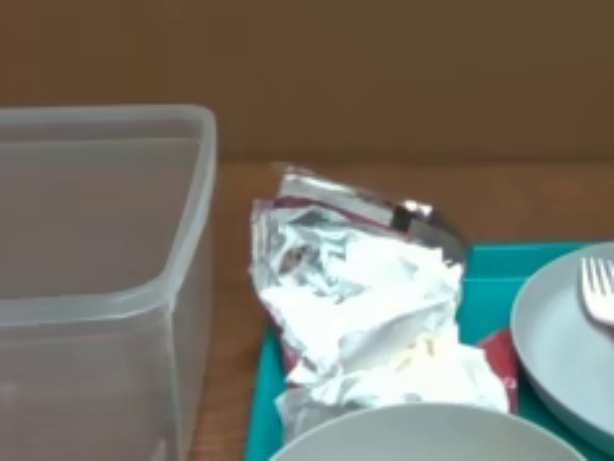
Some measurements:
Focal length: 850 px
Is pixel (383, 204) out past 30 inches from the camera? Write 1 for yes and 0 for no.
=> 0
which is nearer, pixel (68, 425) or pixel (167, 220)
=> pixel (68, 425)
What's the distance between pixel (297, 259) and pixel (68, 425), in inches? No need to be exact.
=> 5
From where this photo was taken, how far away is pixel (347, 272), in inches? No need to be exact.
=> 15
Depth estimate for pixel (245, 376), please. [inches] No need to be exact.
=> 16
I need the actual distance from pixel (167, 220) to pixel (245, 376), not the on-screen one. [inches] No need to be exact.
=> 4
